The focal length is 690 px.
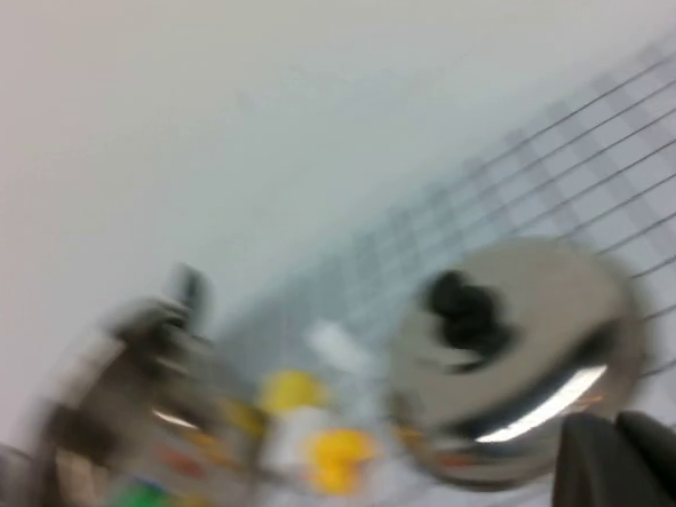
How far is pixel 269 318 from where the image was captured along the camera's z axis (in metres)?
0.784

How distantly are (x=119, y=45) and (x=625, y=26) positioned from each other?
0.489 m

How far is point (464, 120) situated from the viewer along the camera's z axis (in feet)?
2.424

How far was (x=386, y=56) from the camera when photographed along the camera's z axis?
696 mm

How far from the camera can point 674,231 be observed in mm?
514

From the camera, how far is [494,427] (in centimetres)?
44.8

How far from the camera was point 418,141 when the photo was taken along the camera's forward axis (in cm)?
74.8

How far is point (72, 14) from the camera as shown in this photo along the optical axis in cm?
65.6

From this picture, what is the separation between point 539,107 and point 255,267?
365mm

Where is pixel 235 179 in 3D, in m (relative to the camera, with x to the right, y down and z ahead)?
(-0.113, -0.081, 0.762)

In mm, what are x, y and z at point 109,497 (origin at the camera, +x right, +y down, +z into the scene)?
(-173, 185, 522)

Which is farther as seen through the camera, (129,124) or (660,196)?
(129,124)

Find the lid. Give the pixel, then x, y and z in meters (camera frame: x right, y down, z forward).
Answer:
(506, 353), at (0.113, 0.067, 0.465)

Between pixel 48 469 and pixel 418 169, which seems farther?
pixel 418 169

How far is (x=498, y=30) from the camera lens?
2.256ft

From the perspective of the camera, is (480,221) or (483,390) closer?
(483,390)

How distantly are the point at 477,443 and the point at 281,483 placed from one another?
20.1 cm

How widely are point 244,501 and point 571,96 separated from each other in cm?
50.7
